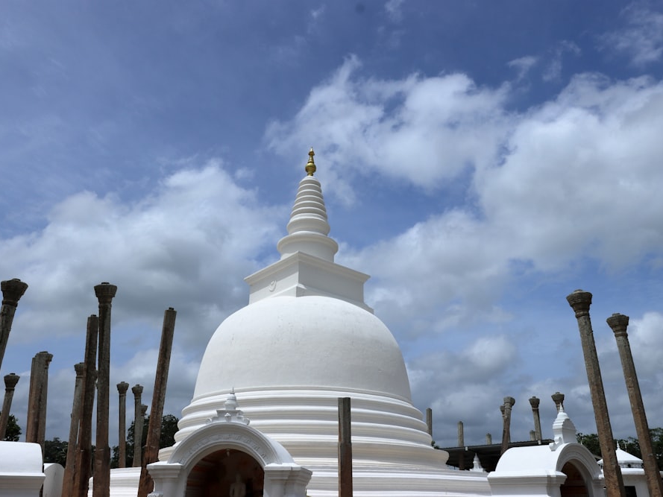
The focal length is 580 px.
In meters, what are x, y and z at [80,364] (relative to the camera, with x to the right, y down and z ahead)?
(-9.43, 4.39, 22.01)

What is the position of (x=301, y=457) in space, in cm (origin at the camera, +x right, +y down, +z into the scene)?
(-95, 667, 1856)

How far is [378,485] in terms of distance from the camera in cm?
1721

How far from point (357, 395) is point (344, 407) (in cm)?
479

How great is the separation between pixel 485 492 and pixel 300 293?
10314 mm

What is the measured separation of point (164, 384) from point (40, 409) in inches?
341

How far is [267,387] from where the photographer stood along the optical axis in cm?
2062

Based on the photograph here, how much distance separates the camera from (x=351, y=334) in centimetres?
2197

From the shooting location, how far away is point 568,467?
60.9 feet

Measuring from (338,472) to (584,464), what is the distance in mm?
7863

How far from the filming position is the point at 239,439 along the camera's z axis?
15342mm

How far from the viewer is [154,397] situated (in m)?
15.8

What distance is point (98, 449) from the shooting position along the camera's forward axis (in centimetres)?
1500

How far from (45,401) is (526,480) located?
57.4 ft

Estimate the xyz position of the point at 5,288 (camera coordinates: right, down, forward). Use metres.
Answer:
(-7.84, 0.97, 14.08)

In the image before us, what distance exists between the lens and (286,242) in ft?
90.6

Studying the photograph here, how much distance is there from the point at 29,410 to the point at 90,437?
7511 millimetres

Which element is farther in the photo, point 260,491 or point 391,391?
point 391,391

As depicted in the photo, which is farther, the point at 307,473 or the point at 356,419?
the point at 356,419

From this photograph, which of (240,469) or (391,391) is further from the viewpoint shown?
(391,391)

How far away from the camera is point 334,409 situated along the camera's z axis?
19920 millimetres
